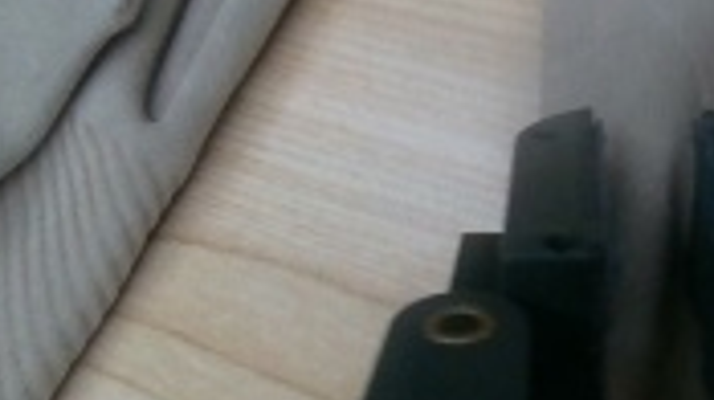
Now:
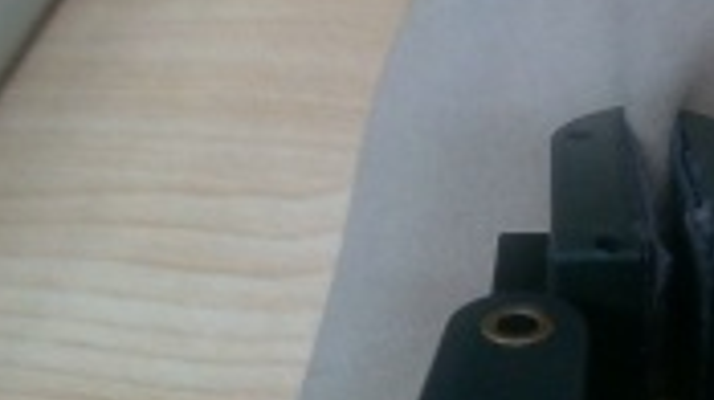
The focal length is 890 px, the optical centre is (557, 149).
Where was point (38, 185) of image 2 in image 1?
out of view
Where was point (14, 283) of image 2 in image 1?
out of view
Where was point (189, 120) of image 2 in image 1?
out of view
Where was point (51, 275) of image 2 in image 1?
out of view
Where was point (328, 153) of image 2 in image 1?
out of view
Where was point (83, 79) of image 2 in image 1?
out of view
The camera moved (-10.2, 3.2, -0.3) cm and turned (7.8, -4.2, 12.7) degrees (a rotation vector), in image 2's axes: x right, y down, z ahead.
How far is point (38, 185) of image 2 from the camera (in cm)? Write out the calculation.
In image 1: out of view, so can't triangulate
Depth ≈ 22.1 cm
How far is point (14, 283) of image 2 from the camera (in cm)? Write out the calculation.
In image 1: out of view, so can't triangulate
Depth ≈ 20.5 cm
